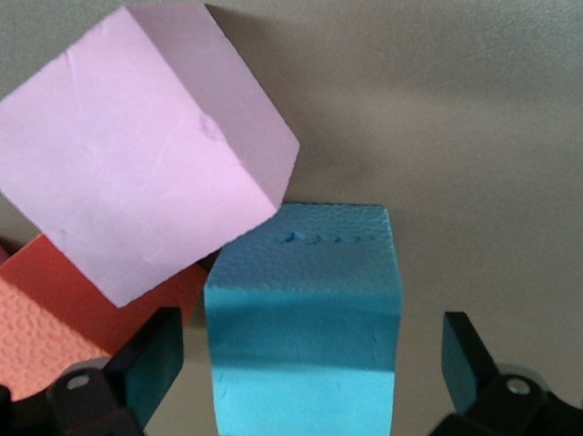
Measured at the fingertips, my distance to the orange block seen at column 53, row 317 is 8.4 cm.
